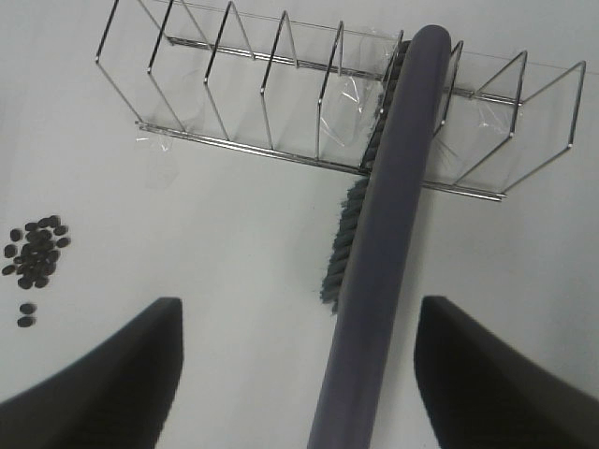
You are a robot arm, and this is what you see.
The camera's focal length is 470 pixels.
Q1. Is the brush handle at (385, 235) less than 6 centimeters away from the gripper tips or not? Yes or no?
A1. No

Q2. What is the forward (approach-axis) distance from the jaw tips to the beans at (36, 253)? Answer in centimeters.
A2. Roughly 24.4 centimeters

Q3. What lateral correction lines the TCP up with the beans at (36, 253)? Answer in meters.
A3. Left by 0.206 meters

